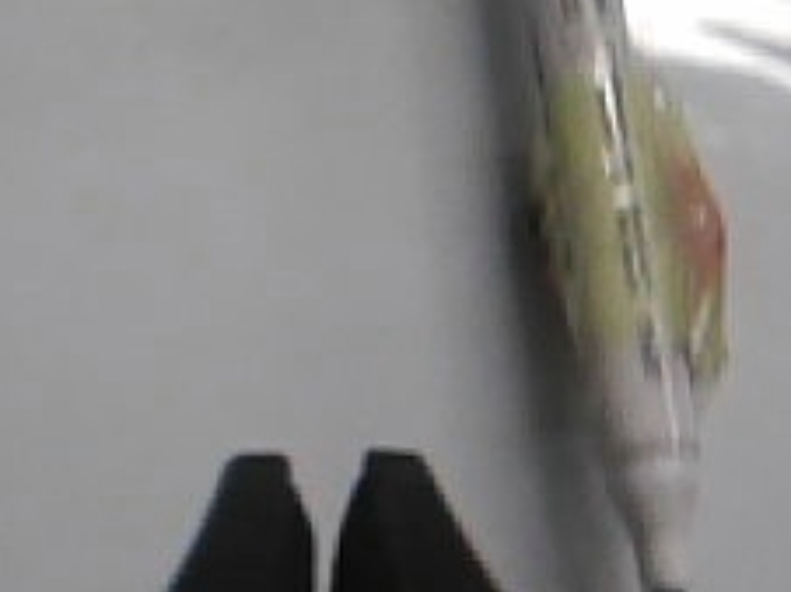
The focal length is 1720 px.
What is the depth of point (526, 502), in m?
0.27
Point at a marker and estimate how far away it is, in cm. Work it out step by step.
Position in the image: (628, 211)
Opposite edges: (548, 240), (711, 199)
Apparent size = sqrt((711 - 548)^2 + (240 - 199)^2) = 168 px
True size: about 2.5 cm
Depth = focal length * true size / apparent size = 1720 * 2.5 / 168 = 25.6 cm
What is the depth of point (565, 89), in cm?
26.8
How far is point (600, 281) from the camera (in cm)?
25.4
